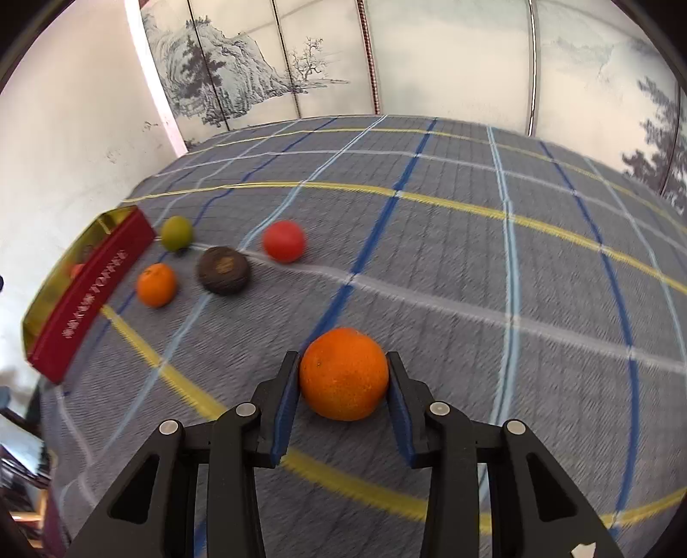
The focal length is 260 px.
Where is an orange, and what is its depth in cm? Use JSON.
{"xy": [344, 372], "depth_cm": 9.8}
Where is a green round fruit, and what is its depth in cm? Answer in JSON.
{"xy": [177, 229], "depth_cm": 20.9}
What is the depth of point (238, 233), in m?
0.226
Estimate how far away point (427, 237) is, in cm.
18.4
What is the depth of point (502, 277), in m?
0.150
